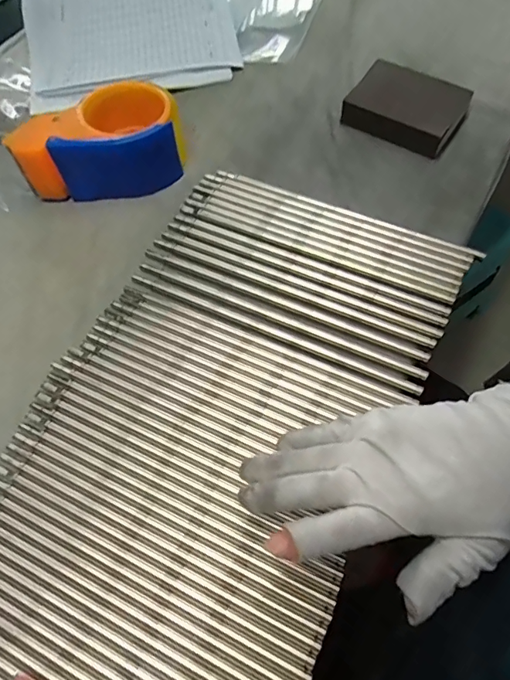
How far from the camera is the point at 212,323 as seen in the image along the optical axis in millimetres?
352

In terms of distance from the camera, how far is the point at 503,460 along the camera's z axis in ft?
0.759

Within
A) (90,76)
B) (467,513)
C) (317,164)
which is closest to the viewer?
(467,513)

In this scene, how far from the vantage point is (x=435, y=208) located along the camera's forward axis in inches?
15.44

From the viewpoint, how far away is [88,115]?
1.279 ft

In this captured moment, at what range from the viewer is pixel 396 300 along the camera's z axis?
0.351 m

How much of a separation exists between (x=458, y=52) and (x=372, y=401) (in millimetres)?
398

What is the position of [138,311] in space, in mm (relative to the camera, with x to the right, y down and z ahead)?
(-92, -23, 363)

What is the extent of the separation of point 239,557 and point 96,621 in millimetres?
92

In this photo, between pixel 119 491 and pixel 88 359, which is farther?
pixel 88 359

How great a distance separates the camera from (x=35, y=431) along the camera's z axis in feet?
1.068

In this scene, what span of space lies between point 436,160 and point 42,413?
392mm

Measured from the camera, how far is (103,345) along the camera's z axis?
0.351m

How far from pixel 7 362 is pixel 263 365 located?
0.198m

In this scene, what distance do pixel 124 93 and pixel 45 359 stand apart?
0.789 feet

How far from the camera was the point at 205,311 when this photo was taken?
35.8cm

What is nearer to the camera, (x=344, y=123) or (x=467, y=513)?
(x=467, y=513)

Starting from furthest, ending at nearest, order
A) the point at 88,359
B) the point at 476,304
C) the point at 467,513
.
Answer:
the point at 476,304
the point at 88,359
the point at 467,513

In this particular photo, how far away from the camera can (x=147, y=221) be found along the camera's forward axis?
15.88 inches

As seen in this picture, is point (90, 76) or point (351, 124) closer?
point (351, 124)

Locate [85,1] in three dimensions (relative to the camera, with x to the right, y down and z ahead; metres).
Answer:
(-0.201, -0.401, 0.545)

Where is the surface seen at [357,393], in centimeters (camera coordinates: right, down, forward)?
(7.2, 3.8, 32.1)

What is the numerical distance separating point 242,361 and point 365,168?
217 mm
